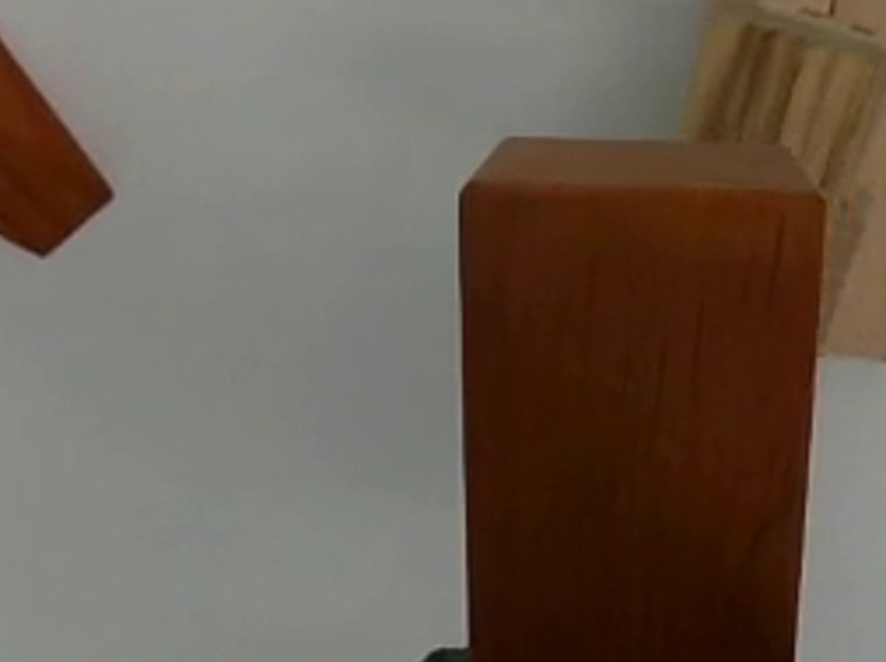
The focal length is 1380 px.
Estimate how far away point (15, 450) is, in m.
0.37
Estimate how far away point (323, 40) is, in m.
0.32
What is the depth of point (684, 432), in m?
0.12
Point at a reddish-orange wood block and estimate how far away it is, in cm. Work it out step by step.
Location: (635, 274)
Edge pixels: (467, 479), (807, 479)
Apparent size = 807 - 467 = 340 px
True size: about 2.9 cm
Depth = focal length * true size / apparent size = 1380 * 2.9 / 340 = 11.8 cm
